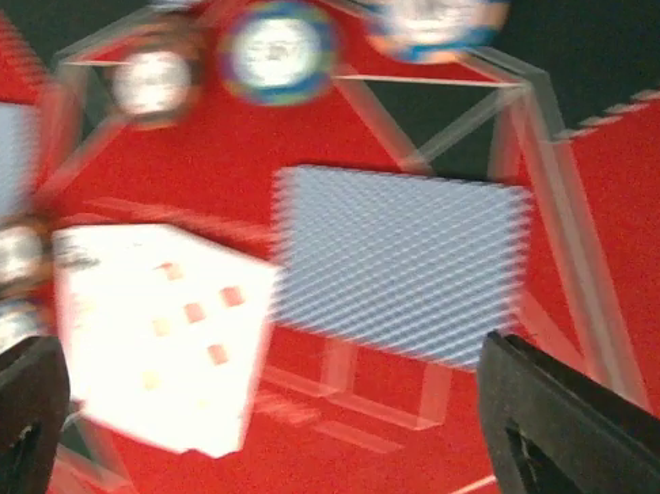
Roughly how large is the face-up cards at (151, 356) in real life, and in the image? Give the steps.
True span ≈ 10.2 cm
Edges: (138, 440), (173, 228)
Span in pixels = √((173 − 138)² + (440 − 228)²) = 215 px
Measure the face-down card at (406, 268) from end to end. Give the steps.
True span ≈ 8.8 cm
Edges: (277, 255), (520, 280)
Span in pixels = √((520 − 277)² + (280 − 255)²) = 244 px
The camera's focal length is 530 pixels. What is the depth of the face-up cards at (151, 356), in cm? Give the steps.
Depth = focal length × true span / span in pixels = 530 × 10.2 / 215 = 25.1 cm
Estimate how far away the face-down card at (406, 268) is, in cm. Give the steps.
Depth = focal length × true span / span in pixels = 530 × 8.8 / 244 = 19.1 cm
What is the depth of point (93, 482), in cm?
26.2
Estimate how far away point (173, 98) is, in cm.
21.8
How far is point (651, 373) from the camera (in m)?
0.16
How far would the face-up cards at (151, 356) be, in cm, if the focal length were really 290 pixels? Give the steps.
Depth = focal length × true span / span in pixels = 290 × 10.2 / 215 = 13.8 cm
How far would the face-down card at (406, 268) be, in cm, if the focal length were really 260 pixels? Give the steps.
Depth = focal length × true span / span in pixels = 260 × 8.8 / 244 = 9.4 cm
